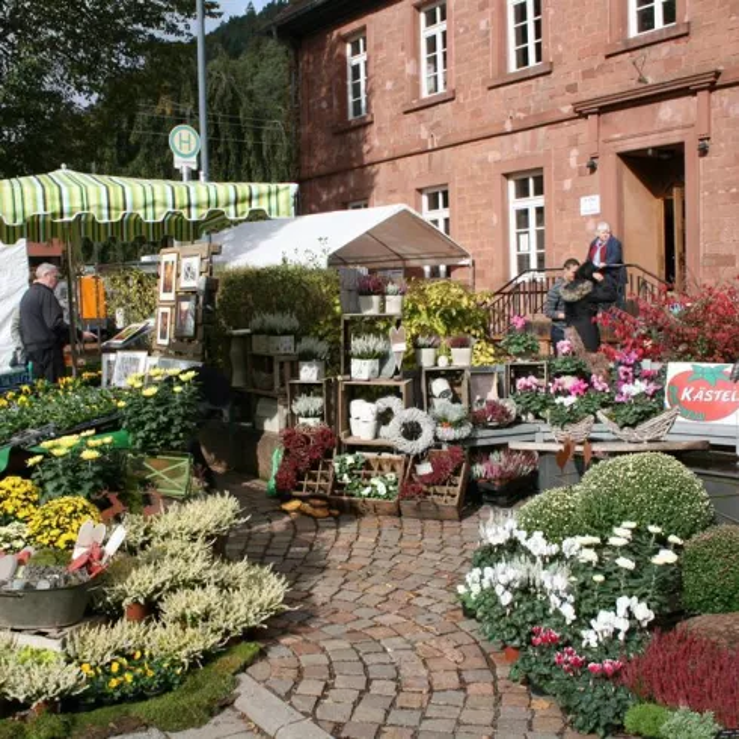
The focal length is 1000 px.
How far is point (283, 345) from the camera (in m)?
9.04
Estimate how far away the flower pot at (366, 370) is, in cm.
848.4
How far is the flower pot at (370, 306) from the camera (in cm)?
864.8
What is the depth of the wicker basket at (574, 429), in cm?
740.2
